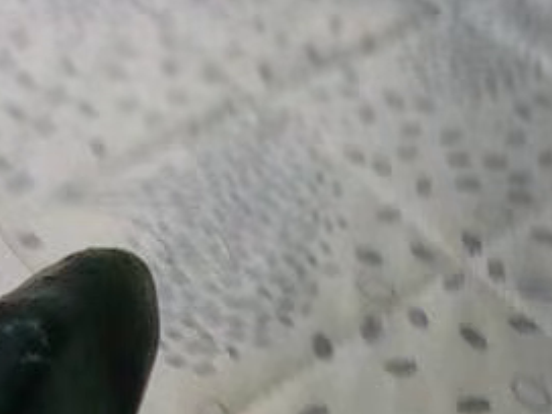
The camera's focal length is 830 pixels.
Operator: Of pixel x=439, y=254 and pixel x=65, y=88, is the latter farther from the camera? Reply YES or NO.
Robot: YES.
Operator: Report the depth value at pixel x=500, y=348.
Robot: 0.217 m, roughly.
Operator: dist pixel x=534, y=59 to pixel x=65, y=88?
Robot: I get 0.173 m.
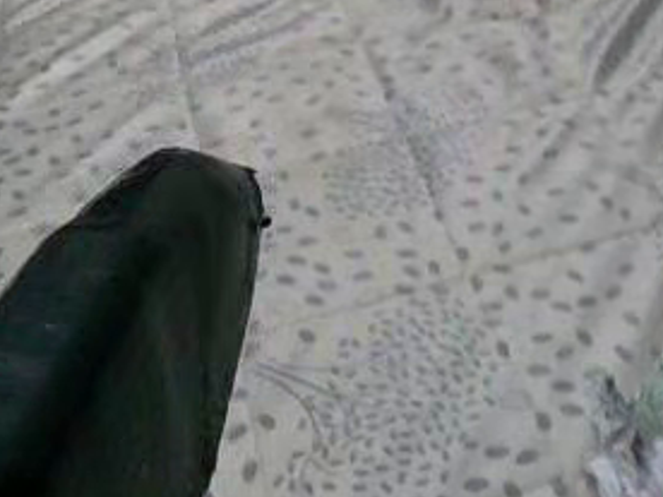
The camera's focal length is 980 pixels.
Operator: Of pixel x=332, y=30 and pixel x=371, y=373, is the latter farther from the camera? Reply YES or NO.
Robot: NO.
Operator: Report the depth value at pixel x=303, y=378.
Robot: 0.377 m, roughly.
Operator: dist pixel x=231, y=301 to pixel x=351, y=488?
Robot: I get 0.255 m.
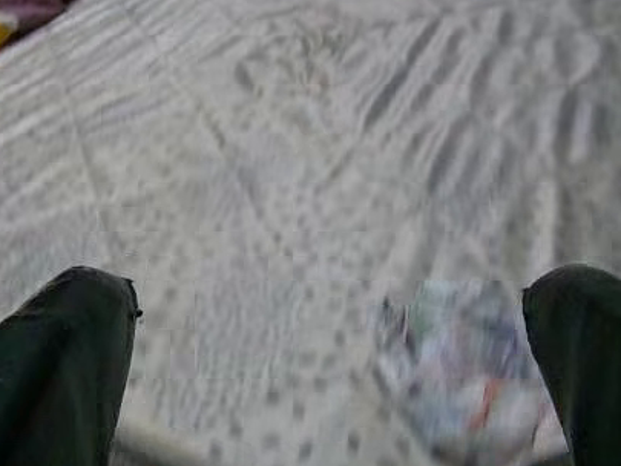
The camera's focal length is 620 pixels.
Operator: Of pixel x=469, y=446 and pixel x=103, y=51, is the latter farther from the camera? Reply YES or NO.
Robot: YES.
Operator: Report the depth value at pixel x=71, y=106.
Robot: 0.538 m, roughly.
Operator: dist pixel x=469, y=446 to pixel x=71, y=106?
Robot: I get 0.445 m.
